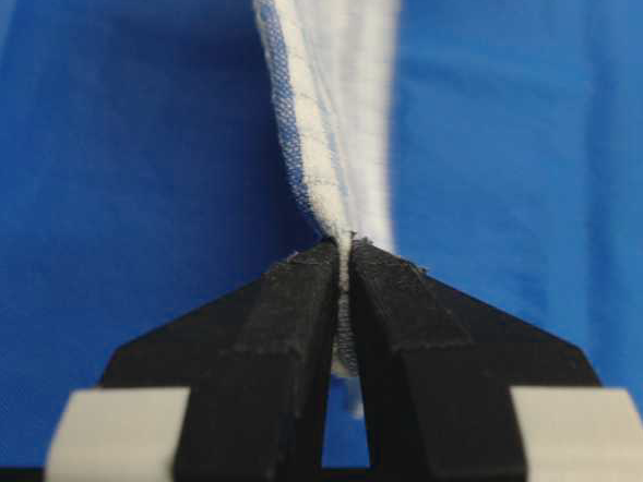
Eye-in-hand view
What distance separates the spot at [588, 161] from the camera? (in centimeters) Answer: 30.7 cm.
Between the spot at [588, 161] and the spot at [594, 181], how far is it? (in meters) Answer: 0.009 m.
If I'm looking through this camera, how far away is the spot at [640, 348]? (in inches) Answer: 11.3 in.
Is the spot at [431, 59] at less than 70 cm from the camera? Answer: Yes.
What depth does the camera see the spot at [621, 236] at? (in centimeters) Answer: 29.9 cm.
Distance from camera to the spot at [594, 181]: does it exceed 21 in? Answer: No.
